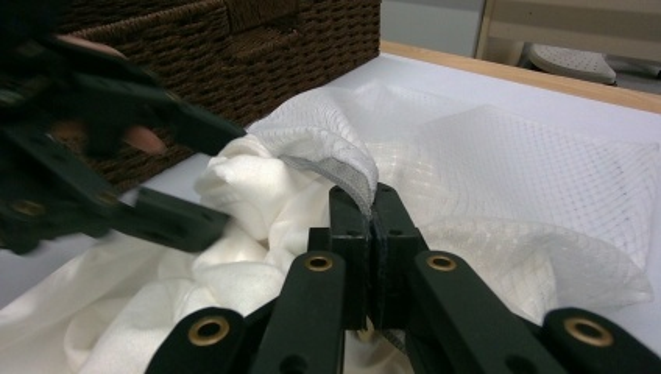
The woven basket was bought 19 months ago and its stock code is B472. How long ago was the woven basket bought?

It was bought 19 months ago.

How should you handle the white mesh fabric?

Hold it by its edge and pull gently so the thin mesh doesn't snag or tear.

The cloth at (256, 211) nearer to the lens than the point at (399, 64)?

yep

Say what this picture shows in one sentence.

Black robotic grippers are handling white fabric and mesh on a white table beside a brown woven basket.

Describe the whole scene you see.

A black gripper in the foreground is closed on the grey edge of some white mesh fabric, with another dark gripper at the left and a person's fingers partly visible behind it. White cloth and mesh are heaped on a white tabletop with a light wood edge. A dark brown woven basket stands behind them.

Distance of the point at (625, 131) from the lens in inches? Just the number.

11.4

